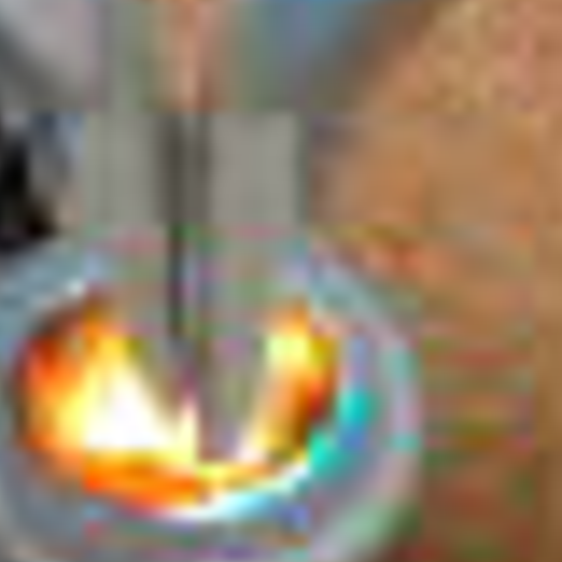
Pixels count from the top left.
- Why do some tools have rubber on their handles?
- Rubber gives a better grip and makes the tool more comfortable to hold.
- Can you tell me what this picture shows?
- A blurry close-up shows two grey gripper fingers over a round, pale grey object with a bright orange, yellow and white centre edged in blue, with a speckled brown surface behind.
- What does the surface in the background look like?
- It is a brown, speckled surface that looks a bit like cork or carpet.
- Does point [456, 203] appear closer to the camera than point [372, 428] in this picture? Yes or no?
- No.
- Could you estimate how far point [35, 540] is from the camera, in cm? Tell me briefly.
- It's about 16.7 centimeters away.
- Say the depth of the point located at [189, 456]. Report lengths in cm. Tell me briefly.
- Roughly 17.2 centimeters.
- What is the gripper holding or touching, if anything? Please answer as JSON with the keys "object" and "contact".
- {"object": "round pale grey object with a bright orange and white centre", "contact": "unclear; the fingertips overlap it in view, but no firm grip can be seen"}
